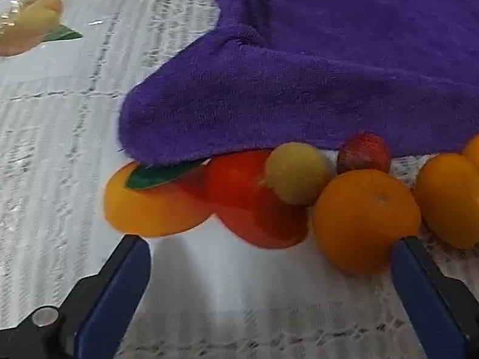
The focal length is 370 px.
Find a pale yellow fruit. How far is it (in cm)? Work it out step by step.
Pixel: (297, 173)
Edge pixels: (278, 197), (314, 147)
Span in the image = sqrt((314 - 278)^2 + (197 - 147)^2) = 62 px
Real span: about 2.4 cm
Depth = focal length * real span / span in the image = 370 * 2.4 / 62 = 14.3 cm
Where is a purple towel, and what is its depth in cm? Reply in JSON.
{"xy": [374, 48], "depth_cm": 22.3}
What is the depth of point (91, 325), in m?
0.07
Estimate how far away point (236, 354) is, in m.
0.11
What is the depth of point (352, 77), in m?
0.15
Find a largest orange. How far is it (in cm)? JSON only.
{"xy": [364, 219], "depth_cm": 12.1}
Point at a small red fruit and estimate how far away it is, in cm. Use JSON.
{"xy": [363, 153], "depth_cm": 15.0}
